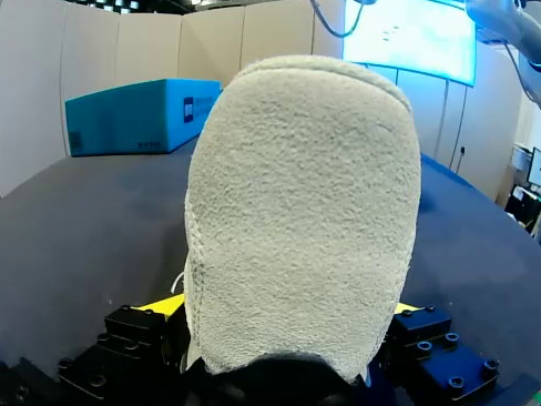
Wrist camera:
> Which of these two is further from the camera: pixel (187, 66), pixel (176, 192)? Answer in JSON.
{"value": "pixel (187, 66)"}
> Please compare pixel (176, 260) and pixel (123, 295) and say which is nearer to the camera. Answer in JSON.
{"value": "pixel (123, 295)"}
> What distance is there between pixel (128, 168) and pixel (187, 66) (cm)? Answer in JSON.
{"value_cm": 248.4}
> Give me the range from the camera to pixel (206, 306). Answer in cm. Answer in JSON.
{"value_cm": 5.5}
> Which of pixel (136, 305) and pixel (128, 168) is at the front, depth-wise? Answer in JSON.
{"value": "pixel (136, 305)"}
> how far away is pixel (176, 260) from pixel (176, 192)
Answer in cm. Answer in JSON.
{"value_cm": 12.1}
